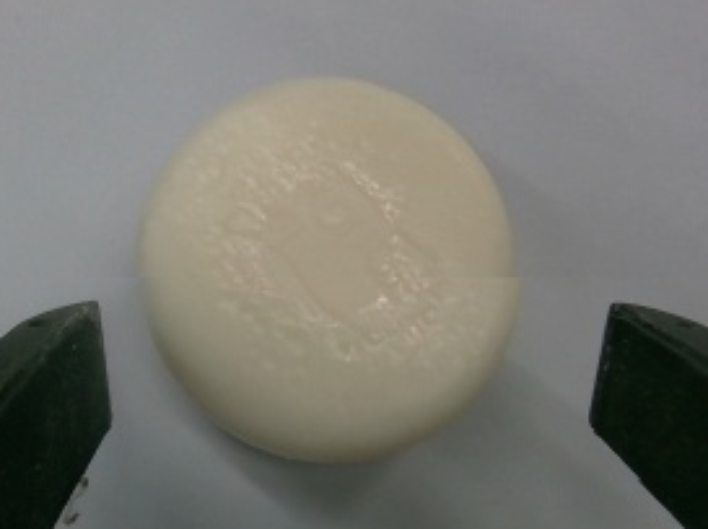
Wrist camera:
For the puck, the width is 6.1 cm.
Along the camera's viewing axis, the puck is 9.0 cm out.
